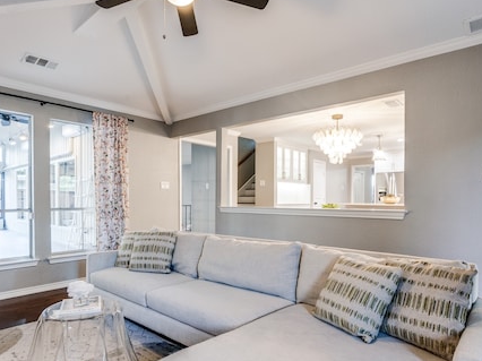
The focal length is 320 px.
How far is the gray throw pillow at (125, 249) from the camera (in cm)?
339.6
